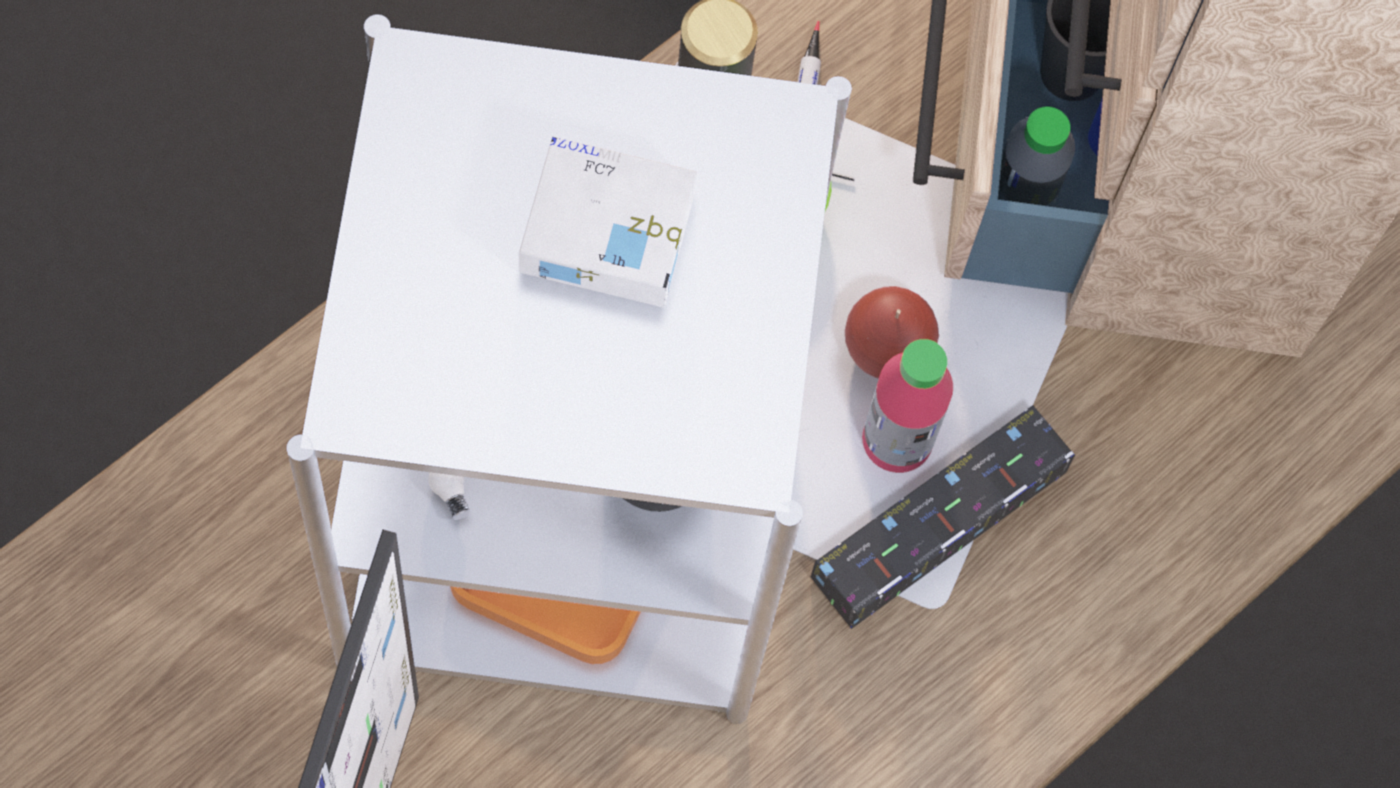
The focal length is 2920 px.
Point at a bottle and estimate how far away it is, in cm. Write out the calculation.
Location: (1036, 158)
Endpoints: (1004, 150), (1071, 160)
Span in pixels = sqrt((1071 - 1004)**2 + (160 - 150)**2) = 68 px
Physical span ~ 4.7 cm
Distance from the camera = focal length * physical span / span in pixels = 2920 * 4.7 / 68 = 201.8 cm
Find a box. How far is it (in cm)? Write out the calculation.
Location: (941, 516)
Endpoints: (828, 598), (1055, 433)
Span in pixels = sqrt((1055 - 828)**2 + (598 - 433)**2) = 281 px
Physical span ~ 19.8 cm
Distance from the camera = focal length * physical span / span in pixels = 2920 * 19.8 / 281 = 205.8 cm
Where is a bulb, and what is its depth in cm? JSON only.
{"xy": [450, 493], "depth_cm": 177.9}
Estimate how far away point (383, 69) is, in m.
1.666
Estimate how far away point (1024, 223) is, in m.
1.997
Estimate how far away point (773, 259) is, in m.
1.637
